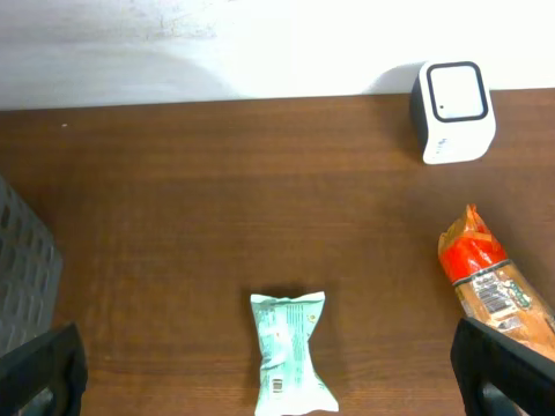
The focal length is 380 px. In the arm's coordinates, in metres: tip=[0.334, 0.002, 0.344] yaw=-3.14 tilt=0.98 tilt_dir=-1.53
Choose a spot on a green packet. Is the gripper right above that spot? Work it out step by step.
Green packet: at (294, 392)
Going straight down, the gripper lands at: (287, 406)
Offset right in the image: about 0.007 m
Offset up in the image: about 0.011 m
Image right, in the arm's axes = (cos(yaw), sin(yaw)) = (cos(-3.14), sin(-3.14)) = (-1.000, -0.002)
Image up, in the arm's axes = (-sin(yaw), cos(yaw)) = (0.002, -1.000)
Move = offset right * image right + offset up * image up = 0.007 * (-1.000, -0.002) + 0.011 * (0.002, -1.000) = (-0.007, -0.011) m
Goal = tip + move = (0.334, 0.002) + (-0.007, -0.011) = (0.327, -0.009) m
Length of the move = sqrt((-0.007)^2 + (-0.011)^2) = 0.013 m
Lined up (within 0.02 m)? 0.013 < 0.02, so yes
